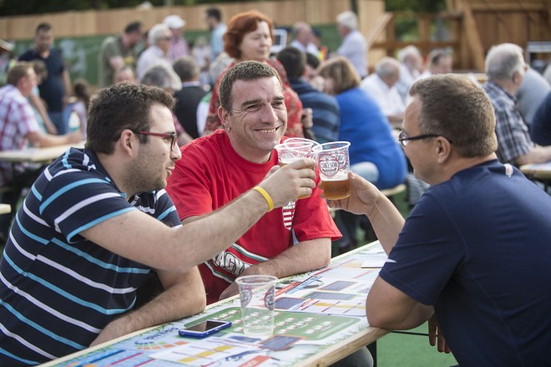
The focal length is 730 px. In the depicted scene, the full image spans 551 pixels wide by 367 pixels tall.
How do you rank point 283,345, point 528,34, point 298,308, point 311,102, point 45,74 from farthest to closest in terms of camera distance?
1. point 528,34
2. point 45,74
3. point 311,102
4. point 298,308
5. point 283,345

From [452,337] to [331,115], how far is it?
3.87 m

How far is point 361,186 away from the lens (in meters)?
2.75

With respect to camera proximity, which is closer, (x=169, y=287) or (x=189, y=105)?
(x=169, y=287)

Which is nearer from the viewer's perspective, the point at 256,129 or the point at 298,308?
the point at 298,308

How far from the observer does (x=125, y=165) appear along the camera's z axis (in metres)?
2.36

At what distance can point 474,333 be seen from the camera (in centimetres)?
212

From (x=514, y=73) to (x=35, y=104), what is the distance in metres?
5.64

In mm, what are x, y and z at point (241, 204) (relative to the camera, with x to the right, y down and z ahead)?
(-106, 65, 2270)

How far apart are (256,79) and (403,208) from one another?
18.2ft

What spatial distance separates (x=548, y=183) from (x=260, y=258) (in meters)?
3.31

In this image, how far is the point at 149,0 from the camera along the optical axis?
120 feet

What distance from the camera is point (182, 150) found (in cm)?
307

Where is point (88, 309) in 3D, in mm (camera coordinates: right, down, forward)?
(-585, 394, 2270)

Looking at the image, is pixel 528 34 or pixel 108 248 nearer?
pixel 108 248

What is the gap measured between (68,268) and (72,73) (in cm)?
1792

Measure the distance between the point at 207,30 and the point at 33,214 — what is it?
15710 mm

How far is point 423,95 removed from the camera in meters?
2.26

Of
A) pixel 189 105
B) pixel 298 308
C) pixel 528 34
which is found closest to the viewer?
pixel 298 308

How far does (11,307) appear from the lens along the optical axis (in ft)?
7.47

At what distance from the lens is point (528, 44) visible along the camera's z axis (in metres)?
16.8

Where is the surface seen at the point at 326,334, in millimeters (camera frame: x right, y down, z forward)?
(149, 439, 2109)

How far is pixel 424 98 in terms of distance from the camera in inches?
88.7
